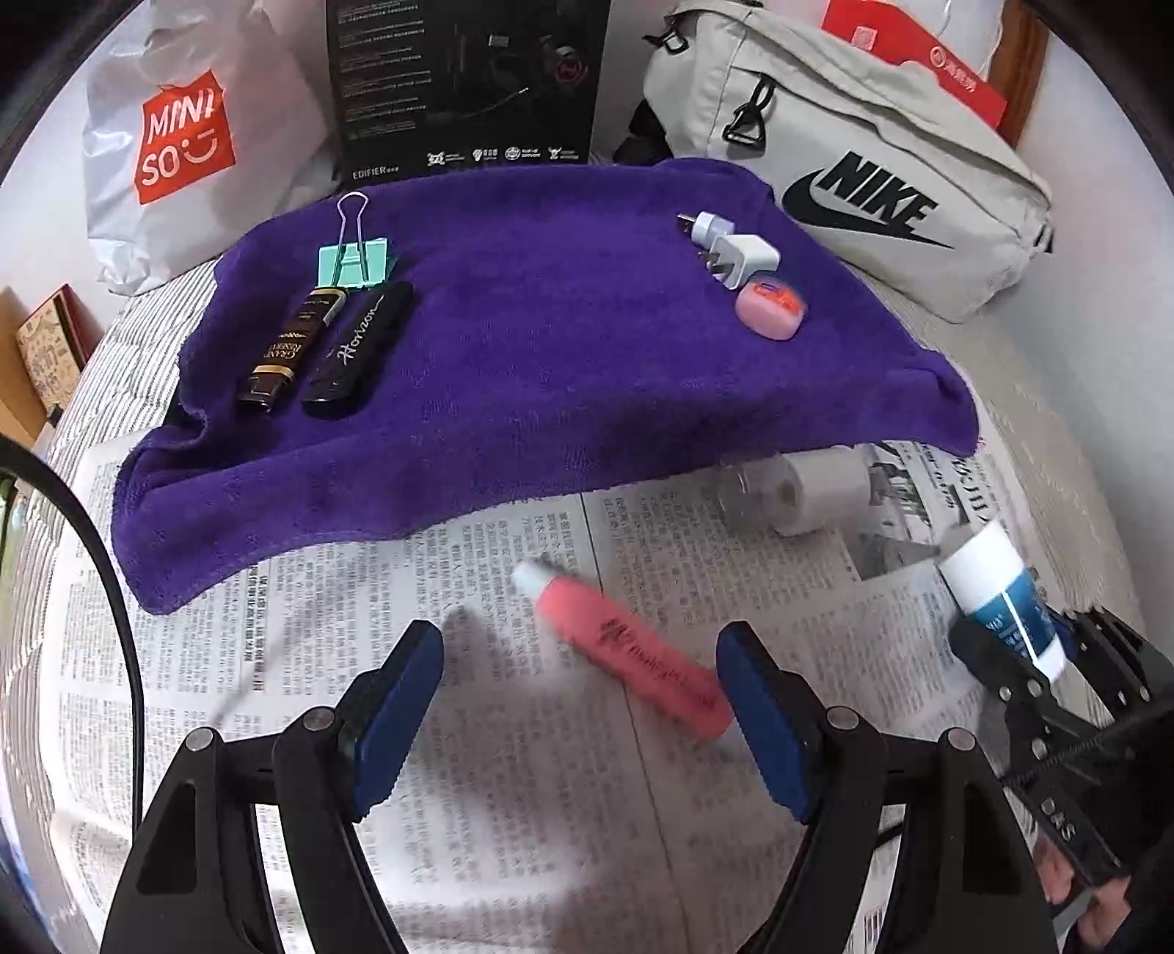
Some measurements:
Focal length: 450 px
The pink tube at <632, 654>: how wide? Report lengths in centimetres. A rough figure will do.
2 cm
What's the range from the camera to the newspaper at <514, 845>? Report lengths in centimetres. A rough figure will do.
9 cm
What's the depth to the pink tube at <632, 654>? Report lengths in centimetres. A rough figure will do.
12 cm
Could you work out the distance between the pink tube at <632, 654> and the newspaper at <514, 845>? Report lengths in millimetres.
63 mm
